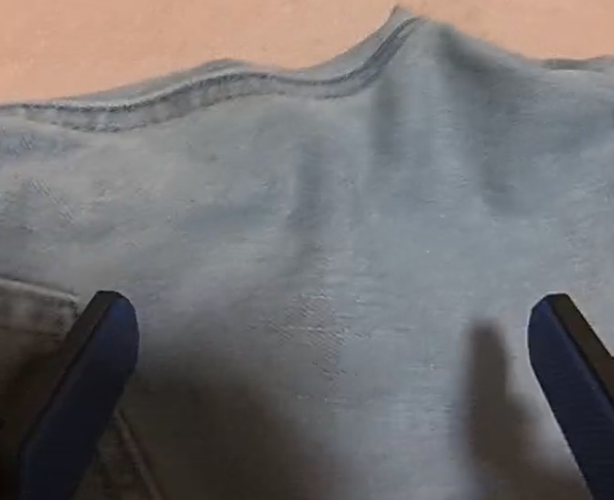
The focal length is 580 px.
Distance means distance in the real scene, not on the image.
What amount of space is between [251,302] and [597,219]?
0.344 ft

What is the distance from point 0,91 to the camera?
0.142m

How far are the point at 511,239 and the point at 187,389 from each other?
91 mm

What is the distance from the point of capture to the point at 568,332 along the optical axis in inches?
3.87

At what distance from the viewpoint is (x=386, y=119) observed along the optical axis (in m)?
0.150

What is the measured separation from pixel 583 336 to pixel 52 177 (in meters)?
0.115

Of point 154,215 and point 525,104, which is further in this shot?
point 525,104

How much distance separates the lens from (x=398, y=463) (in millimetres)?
120

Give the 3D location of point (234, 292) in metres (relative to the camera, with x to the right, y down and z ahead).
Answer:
(-0.016, 0.009, 0.126)

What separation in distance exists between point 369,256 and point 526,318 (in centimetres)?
4.5

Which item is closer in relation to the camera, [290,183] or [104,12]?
[290,183]

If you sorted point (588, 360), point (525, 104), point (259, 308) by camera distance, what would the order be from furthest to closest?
point (525, 104), point (259, 308), point (588, 360)

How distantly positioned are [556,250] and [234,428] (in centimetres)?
9.8

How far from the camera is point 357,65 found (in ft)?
0.513

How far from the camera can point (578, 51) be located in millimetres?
206

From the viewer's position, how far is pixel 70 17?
0.159m

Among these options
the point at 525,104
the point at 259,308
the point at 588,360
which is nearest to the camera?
the point at 588,360

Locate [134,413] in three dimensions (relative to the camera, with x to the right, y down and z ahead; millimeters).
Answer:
(-35, 34, 112)

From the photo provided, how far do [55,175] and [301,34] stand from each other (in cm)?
9.3

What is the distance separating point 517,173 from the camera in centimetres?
15.4

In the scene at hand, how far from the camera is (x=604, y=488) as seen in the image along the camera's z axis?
0.253 ft

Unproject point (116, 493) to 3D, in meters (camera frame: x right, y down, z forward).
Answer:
(-0.037, 0.049, 0.104)

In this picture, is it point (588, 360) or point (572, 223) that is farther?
point (572, 223)
